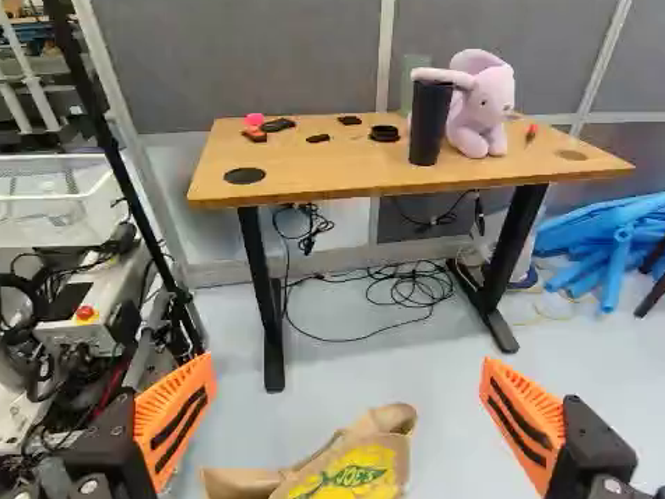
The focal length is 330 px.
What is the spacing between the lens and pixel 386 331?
4.233 feet

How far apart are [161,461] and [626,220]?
1.661 m

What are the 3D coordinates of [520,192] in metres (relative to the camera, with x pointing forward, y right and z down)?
(1.062, 0.594, -0.179)

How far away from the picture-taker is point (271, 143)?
0.959 meters

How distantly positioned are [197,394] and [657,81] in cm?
204.3

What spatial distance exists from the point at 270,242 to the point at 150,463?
4.529 feet

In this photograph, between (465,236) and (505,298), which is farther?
(465,236)

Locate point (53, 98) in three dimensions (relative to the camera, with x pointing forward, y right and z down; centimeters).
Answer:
(270.3, -206.9, -110.8)

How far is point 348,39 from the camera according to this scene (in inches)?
46.15

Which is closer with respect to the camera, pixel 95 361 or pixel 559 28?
pixel 95 361

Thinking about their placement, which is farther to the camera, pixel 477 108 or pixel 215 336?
pixel 215 336

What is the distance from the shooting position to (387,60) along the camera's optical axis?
122.3 cm

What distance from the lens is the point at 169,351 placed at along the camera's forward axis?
0.902m

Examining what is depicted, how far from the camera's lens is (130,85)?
1126 mm

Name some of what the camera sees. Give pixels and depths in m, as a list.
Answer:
- black cylinder [428, 122]: 0.771 m
- pink plush toy [481, 104]: 0.817 m
- wooden-topped table [306, 169]: 0.802 m

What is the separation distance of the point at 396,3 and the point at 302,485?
137.1 centimetres

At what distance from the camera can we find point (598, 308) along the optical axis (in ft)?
4.484

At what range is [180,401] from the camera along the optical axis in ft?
0.459
